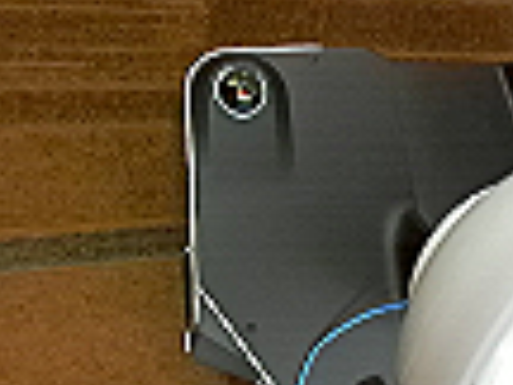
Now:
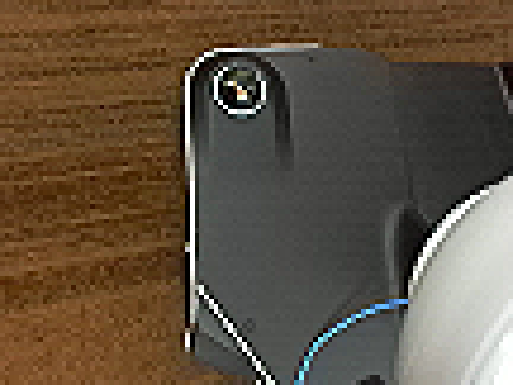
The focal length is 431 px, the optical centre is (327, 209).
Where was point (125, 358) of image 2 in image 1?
[128, 185]
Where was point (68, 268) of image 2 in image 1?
[83, 93]
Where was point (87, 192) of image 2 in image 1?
[108, 26]
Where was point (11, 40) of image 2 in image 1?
out of view
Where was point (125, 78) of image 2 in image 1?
out of view
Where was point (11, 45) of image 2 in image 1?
out of view
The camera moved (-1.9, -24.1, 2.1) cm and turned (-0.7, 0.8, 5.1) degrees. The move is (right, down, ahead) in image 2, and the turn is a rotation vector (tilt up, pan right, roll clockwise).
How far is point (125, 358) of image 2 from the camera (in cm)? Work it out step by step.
In image 1: (128, 185)
Lens distortion: small
Corrected for the turn = (128, 185) rotated by (0.7, -0.8, -5.1) degrees = (119, 198)
Shift in y = 198 - 358 = -160 px
Pixels from centre = 198 - 209 = -11 px
Depth = (focal length * move down - pixels from centre * move ahead) / shift = (431 * (-24.1) - (-11) * 2.1) / (-160) = (-10387.1 - (-23.1)) / (-160) = -10364 / (-160) = 64.8 cm
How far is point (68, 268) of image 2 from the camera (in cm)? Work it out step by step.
In image 1: (83, 93)
Lens distortion: small
Corrected for the turn = (83, 93) rotated by (0.7, -0.8, -5.1) degrees = (65, 109)
Shift in y = 109 - 268 = -159 px
Pixels from centre = 109 - 209 = -100 px
Depth = (focal length * move down - pixels from centre * move ahead) / shift = (431 * (-24.1) - (-100) * 2.1) / (-159) = (-10387.1 - (-210)) / (-159) = -10177.1 / (-159) = 64.0 cm
